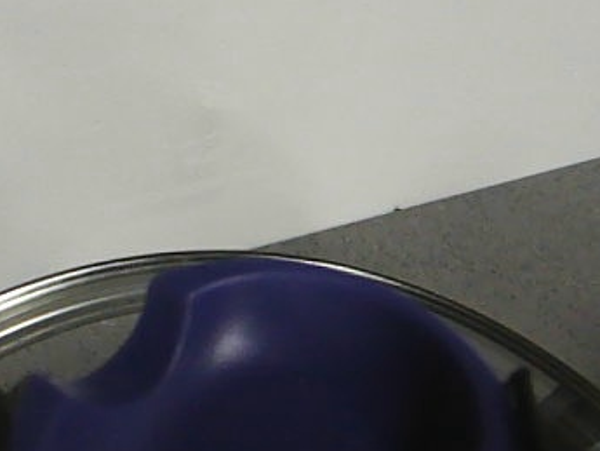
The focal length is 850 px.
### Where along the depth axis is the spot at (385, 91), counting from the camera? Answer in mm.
Approx. 467 millimetres

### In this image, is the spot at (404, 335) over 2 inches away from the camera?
Yes

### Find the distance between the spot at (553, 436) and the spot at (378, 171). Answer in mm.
Approx. 408 millimetres

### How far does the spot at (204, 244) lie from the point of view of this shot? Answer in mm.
Approx. 468 millimetres

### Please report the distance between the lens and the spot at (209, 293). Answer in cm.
Approx. 11.5 centimetres

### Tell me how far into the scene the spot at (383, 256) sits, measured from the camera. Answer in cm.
Approx. 49.9 centimetres

